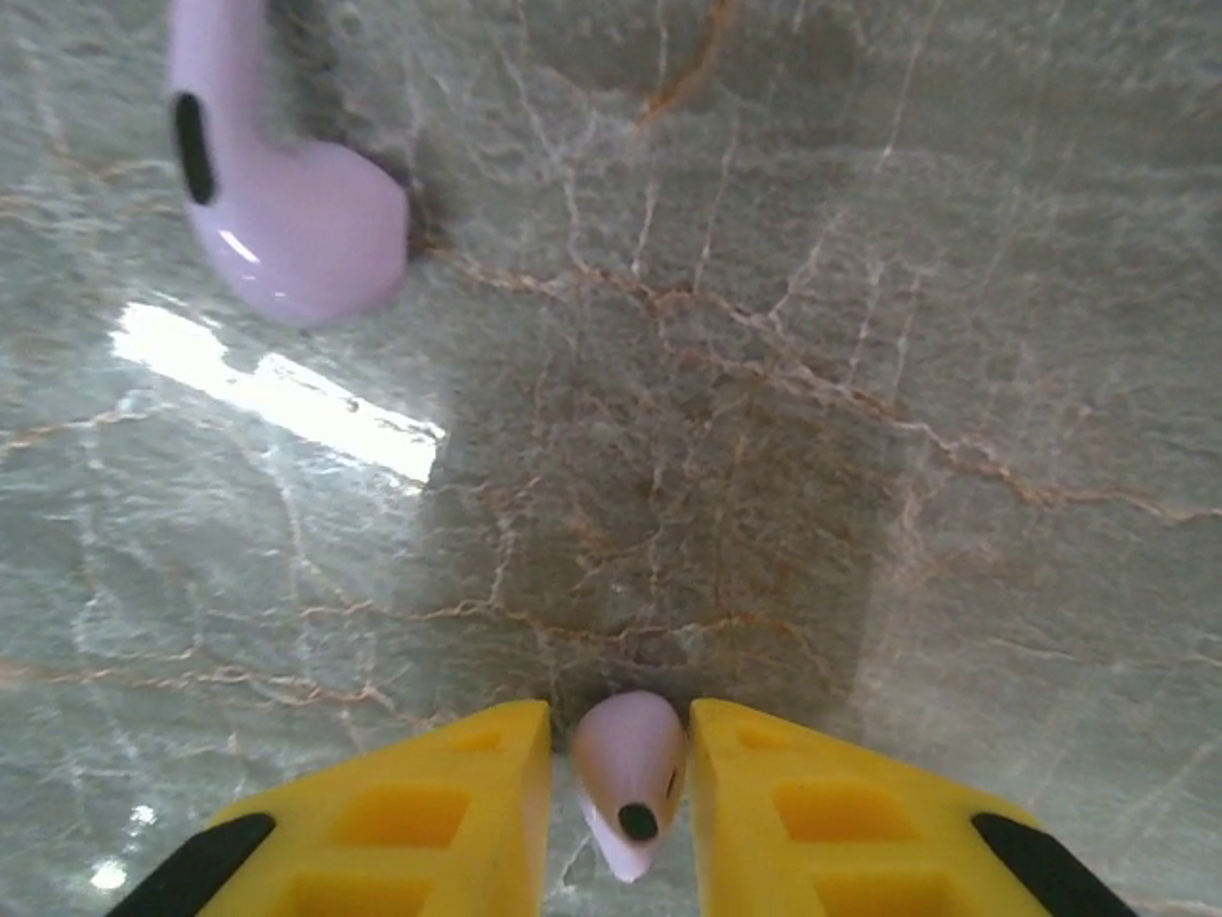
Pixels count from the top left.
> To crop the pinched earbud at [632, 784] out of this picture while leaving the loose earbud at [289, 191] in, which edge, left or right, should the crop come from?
right
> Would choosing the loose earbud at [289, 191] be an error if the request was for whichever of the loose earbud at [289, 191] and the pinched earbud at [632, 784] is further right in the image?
yes
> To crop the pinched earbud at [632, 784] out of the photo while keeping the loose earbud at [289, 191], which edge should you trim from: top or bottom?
bottom
